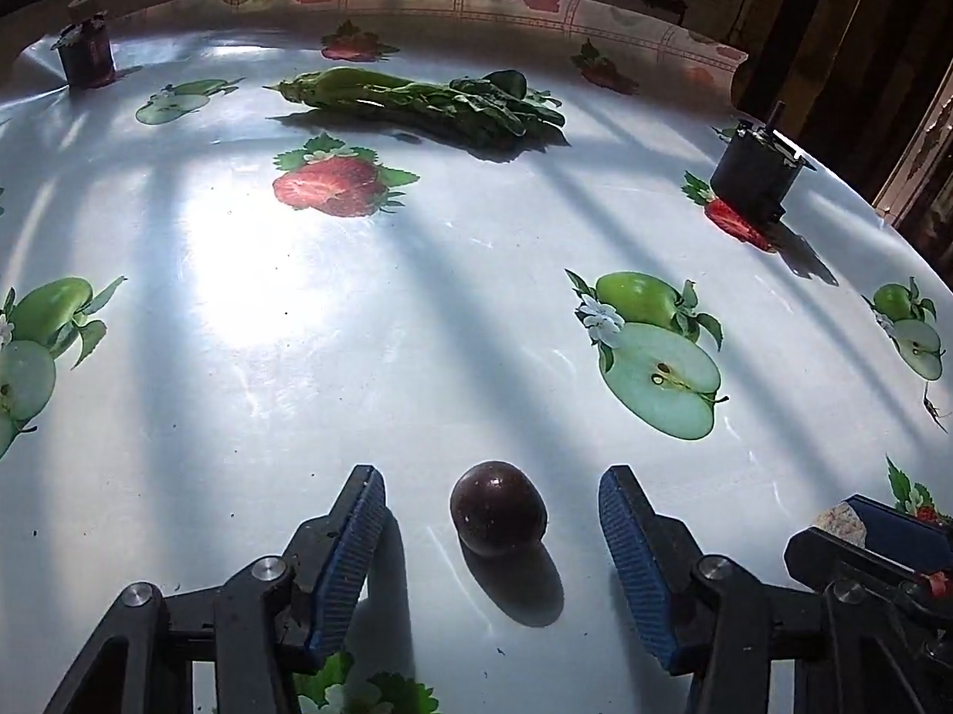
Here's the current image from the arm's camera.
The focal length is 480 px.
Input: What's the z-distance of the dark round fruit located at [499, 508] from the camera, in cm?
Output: 10.8 cm
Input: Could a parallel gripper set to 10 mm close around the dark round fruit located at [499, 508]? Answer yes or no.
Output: no
